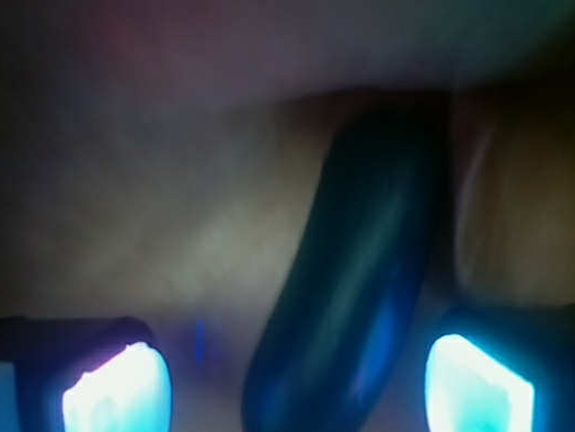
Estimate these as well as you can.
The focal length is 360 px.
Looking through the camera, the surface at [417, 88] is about 80 mm away.
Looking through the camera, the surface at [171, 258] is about 81 mm away.
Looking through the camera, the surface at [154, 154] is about 77 mm away.
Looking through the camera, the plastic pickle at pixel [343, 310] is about 65 mm away.
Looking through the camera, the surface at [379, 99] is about 81 mm away.
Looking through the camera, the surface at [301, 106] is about 82 mm away.
